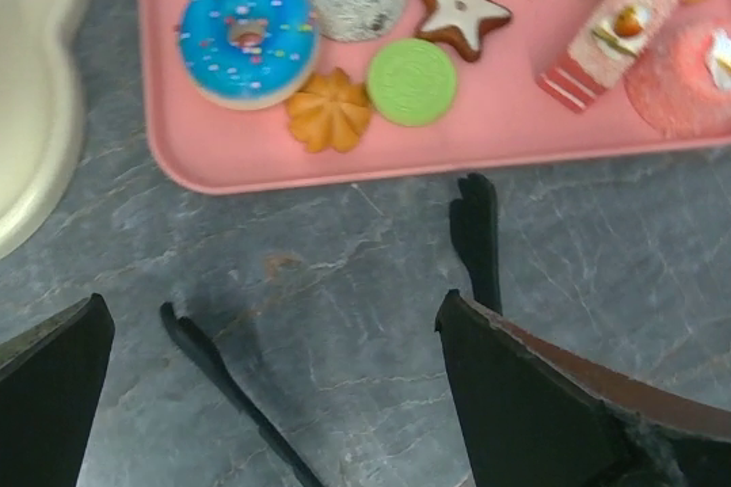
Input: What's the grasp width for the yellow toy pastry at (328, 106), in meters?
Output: roughly 0.040 meters
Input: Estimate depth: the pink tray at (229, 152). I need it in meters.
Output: roughly 0.290 meters
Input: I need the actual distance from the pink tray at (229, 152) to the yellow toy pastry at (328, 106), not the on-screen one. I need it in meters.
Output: roughly 0.053 meters
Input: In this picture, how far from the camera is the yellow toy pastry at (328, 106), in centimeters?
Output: roughly 28.0 centimeters
